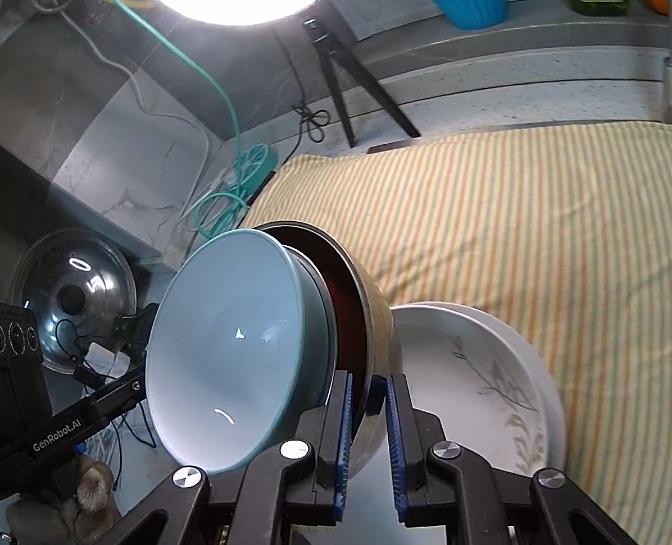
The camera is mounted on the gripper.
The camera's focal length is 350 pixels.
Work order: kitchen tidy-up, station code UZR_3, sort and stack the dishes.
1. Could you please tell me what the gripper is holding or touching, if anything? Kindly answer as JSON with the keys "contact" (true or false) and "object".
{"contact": true, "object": "stacked bowls"}
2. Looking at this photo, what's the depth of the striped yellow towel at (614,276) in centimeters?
18.9
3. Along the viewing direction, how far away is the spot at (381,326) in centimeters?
13.2
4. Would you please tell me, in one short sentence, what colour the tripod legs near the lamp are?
The tripod legs are black.
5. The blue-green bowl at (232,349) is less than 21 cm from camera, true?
Yes
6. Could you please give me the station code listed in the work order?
UZR_3
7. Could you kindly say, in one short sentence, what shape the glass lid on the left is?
The glass lid is round.
